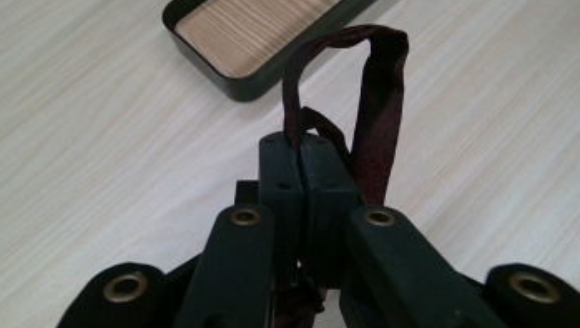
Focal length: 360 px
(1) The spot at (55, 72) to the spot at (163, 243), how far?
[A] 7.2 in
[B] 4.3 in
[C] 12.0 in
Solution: [A]
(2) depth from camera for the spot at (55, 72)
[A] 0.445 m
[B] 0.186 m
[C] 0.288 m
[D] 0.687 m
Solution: [C]
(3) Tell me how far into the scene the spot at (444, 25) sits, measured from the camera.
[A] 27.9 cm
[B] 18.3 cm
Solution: [A]
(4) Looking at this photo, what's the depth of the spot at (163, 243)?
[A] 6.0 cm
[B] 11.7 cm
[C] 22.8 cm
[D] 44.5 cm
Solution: [C]
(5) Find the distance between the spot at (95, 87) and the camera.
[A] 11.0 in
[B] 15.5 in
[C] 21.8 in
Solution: [A]
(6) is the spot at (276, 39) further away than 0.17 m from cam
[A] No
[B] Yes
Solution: [B]
